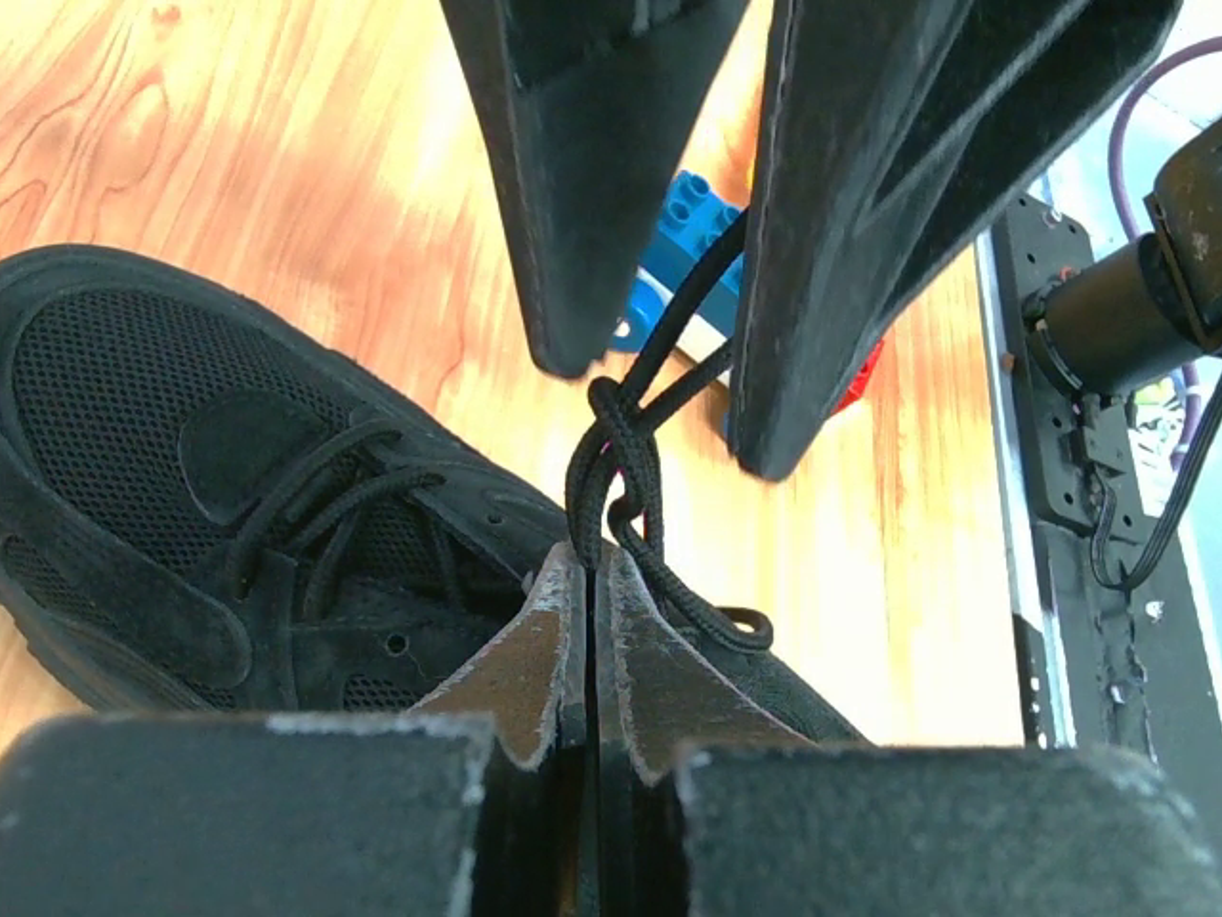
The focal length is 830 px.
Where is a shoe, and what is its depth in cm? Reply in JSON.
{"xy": [239, 535], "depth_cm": 15.0}
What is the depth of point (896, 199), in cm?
9.6
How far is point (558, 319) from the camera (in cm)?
13.1
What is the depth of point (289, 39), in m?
0.29
